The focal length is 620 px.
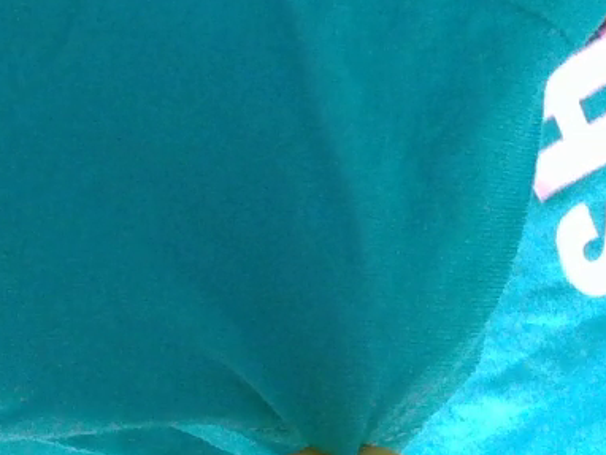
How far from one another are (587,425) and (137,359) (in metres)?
0.125

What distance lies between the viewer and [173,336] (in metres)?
0.138

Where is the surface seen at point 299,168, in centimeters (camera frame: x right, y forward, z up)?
(-0.1, 13.4, 1.3)

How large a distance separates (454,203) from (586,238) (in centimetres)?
4.2

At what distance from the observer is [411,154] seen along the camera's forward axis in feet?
0.444

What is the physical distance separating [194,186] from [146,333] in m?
0.035

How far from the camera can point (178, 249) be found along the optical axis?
140 millimetres

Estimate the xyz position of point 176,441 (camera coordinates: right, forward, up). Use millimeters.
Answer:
(-31, 152, -53)

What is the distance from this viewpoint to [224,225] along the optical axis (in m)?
0.137

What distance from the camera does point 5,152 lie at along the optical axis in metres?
0.131

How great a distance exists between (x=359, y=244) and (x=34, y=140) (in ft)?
0.233

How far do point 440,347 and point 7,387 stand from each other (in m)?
0.094

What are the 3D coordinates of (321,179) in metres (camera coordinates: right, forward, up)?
(0.004, 0.134, 0.010)

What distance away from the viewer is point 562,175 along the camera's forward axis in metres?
0.145

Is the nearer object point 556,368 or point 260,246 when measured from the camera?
point 260,246

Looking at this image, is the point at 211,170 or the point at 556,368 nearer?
the point at 211,170

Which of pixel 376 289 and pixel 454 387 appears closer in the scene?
pixel 376 289

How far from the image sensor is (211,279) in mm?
138

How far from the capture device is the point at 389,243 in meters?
0.134

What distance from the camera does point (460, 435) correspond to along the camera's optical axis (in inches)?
6.57

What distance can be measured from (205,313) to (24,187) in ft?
0.152
